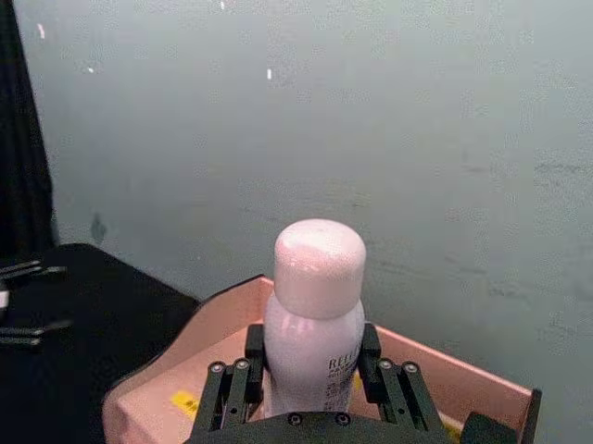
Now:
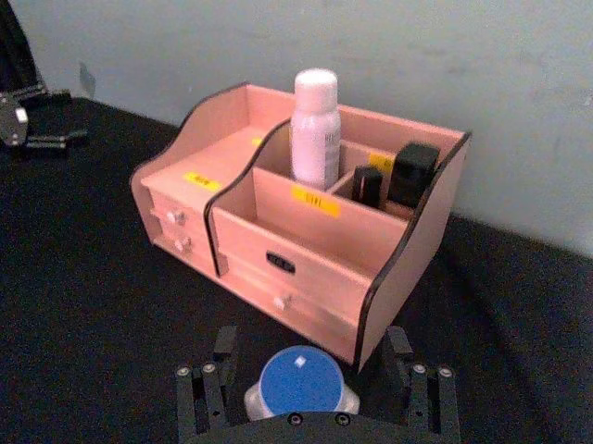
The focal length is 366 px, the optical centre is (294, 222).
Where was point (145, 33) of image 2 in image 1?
[164, 199]
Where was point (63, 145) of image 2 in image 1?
[36, 341]
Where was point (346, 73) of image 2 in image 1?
[370, 274]
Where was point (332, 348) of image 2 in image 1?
out of view
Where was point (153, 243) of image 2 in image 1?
out of view
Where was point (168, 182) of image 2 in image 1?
[149, 405]
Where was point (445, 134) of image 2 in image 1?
[503, 388]
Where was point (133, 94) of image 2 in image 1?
[140, 250]
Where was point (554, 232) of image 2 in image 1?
out of view
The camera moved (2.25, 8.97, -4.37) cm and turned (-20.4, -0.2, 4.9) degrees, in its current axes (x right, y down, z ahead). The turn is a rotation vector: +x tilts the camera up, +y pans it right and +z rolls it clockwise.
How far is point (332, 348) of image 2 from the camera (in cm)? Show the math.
Match in image 1: out of view, so can't triangulate
Depth: about 30.7 cm
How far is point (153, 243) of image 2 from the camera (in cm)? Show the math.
Match in image 1: out of view, so can't triangulate
Depth: about 42.5 cm
